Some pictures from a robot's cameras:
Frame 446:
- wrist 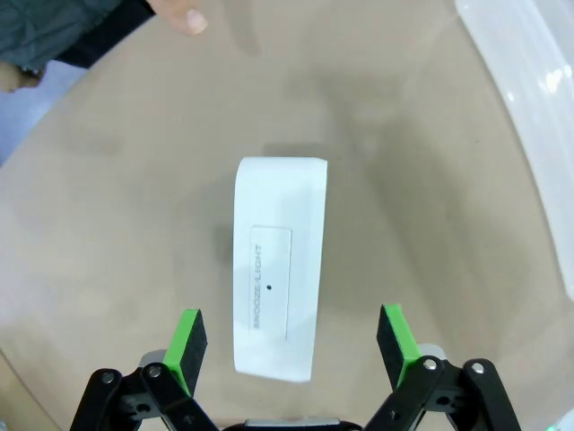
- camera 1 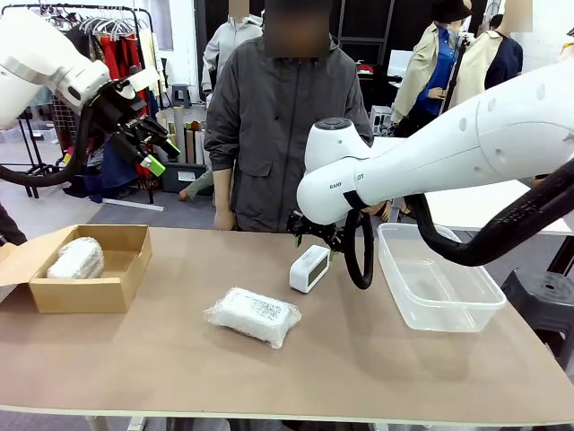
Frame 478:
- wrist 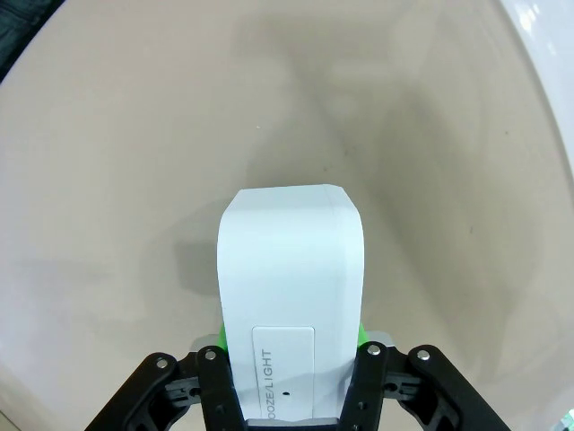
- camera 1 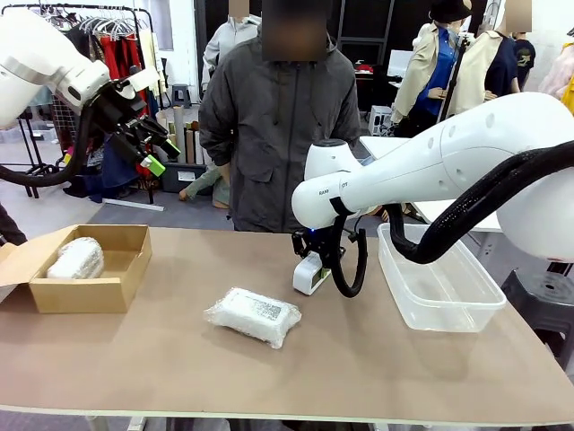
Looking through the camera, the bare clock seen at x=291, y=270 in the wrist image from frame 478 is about 9.2 centimeters away.
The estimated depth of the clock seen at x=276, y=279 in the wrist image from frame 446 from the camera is 17.2 centimeters.
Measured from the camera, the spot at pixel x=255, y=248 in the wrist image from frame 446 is 17.1 centimeters away.
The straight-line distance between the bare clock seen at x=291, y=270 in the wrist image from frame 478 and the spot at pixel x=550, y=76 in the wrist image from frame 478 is 19.1 centimeters.
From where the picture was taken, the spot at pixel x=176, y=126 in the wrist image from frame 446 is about 23.5 centimeters away.
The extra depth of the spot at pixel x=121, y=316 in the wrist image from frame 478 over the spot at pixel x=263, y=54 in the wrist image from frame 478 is 4.6 centimeters.
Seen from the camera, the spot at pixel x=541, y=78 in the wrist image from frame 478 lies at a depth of 13.9 centimeters.
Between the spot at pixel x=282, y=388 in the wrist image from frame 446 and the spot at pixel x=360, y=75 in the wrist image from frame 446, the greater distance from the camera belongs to the spot at pixel x=282, y=388 in the wrist image from frame 446.
